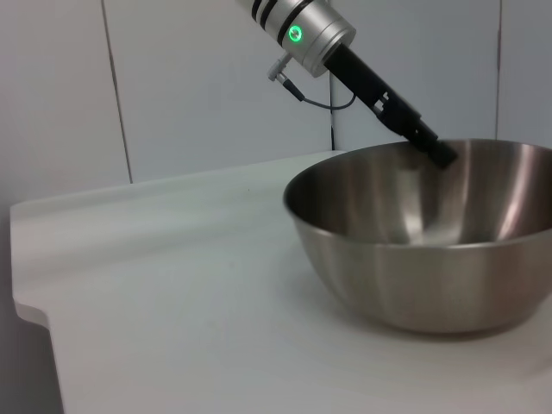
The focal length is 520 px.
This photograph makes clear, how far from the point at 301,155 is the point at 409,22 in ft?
1.075

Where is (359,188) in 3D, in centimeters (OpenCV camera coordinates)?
(7.3, -1.9, 49.0)

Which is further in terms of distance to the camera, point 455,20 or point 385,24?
point 385,24

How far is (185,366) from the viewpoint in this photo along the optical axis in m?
0.345

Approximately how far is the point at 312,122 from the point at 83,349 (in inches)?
28.61

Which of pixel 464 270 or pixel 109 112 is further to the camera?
pixel 109 112

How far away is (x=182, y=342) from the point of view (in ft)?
1.230

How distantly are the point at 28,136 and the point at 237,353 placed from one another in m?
0.611

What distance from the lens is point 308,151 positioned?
3.390ft

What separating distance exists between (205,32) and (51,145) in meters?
0.311

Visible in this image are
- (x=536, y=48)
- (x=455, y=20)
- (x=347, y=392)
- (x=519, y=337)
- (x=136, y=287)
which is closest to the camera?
(x=347, y=392)

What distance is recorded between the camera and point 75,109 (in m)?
0.825

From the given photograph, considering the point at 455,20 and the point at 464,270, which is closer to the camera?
the point at 464,270

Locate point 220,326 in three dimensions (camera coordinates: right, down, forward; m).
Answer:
(-0.046, 0.089, 0.394)

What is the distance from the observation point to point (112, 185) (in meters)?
0.879

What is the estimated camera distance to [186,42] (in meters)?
0.874

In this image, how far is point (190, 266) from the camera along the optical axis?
0.515m

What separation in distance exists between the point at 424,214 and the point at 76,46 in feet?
1.975

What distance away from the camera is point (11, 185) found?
31.93 inches

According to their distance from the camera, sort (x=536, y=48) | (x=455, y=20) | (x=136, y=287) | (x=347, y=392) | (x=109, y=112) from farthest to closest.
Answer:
(x=109, y=112), (x=455, y=20), (x=536, y=48), (x=136, y=287), (x=347, y=392)

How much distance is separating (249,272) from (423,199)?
0.176 m

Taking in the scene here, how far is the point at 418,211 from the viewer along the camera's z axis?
48.7 cm

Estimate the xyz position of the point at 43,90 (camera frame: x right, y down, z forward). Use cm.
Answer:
(-36.1, -17.8, 79.9)
